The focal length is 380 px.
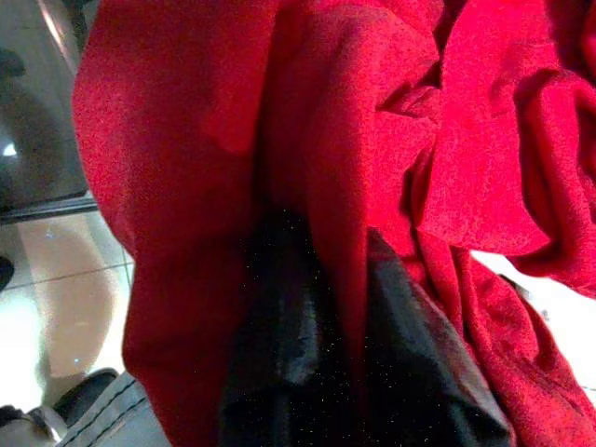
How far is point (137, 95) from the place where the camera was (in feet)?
0.264

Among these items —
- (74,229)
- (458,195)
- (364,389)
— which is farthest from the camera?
(74,229)

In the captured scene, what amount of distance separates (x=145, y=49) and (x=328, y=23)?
0.128ft

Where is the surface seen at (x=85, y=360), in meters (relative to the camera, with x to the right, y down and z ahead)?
(-0.351, 0.234, 0.619)

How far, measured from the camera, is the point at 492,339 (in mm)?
111

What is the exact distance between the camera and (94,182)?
0.089 m

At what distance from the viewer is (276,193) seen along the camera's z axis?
0.086m

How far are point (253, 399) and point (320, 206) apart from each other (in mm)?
34

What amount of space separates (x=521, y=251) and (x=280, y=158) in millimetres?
80

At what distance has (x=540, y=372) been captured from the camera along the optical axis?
0.108 metres

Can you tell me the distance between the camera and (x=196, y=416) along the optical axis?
0.076 m

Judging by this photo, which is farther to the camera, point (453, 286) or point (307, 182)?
point (453, 286)

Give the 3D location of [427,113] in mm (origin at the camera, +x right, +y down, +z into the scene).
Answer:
(34, -28, 100)

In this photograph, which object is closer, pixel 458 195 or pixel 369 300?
pixel 369 300

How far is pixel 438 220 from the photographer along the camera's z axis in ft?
0.332

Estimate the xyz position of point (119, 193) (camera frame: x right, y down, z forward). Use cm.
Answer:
(-4.0, -0.6, 8.4)

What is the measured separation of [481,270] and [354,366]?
80 millimetres

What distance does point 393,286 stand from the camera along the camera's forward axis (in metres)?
0.060

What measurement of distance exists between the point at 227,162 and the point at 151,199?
18 mm

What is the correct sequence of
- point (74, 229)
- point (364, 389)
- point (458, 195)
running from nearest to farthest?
point (364, 389)
point (458, 195)
point (74, 229)

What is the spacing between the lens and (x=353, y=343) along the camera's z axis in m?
0.061

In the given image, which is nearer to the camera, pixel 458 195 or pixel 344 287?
pixel 344 287

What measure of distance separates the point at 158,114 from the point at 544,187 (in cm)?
11.3
